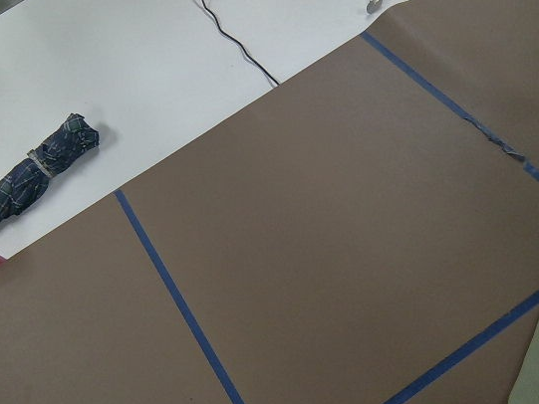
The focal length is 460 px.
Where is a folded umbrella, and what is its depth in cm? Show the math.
Location: (34, 175)
Opposite edges: (18, 163), (44, 191)
Apparent span = √((44 − 18)² + (191 − 163)²) = 38 px
True span ≈ 5.9 cm
Distance = focal length × true span / apparent span = 460 × 5.9 / 38 = 71.4 cm
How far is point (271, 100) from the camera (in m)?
0.627
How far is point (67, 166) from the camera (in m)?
0.765
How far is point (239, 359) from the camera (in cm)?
48.4
